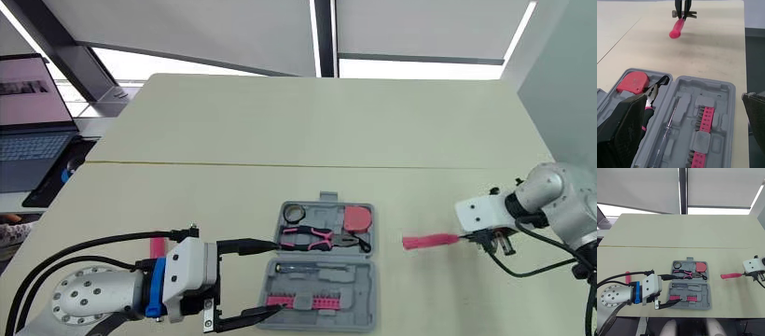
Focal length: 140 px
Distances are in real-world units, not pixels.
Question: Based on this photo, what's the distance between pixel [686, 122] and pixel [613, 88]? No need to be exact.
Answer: 7 in.

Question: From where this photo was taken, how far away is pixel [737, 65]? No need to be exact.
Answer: 12 in.

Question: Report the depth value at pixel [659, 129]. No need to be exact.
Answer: 9 in.

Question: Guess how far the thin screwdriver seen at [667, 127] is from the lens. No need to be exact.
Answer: 9 in.

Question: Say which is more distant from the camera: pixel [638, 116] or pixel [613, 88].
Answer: Pixel [613, 88].

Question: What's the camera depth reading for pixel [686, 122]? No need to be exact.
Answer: 9 in.

